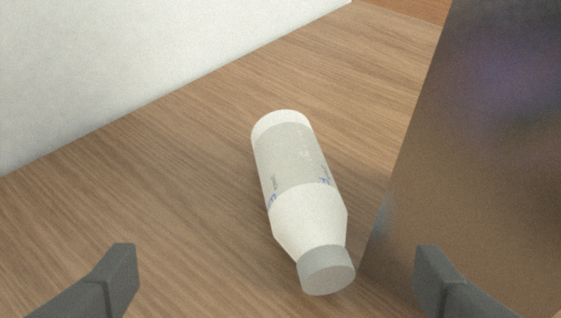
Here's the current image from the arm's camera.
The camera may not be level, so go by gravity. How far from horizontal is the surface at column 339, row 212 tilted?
47°
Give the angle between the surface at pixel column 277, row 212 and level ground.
61°
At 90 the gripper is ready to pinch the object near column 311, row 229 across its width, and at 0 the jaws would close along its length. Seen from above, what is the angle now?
78°
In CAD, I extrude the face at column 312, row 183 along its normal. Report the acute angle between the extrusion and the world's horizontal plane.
85°
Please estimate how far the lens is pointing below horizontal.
43°
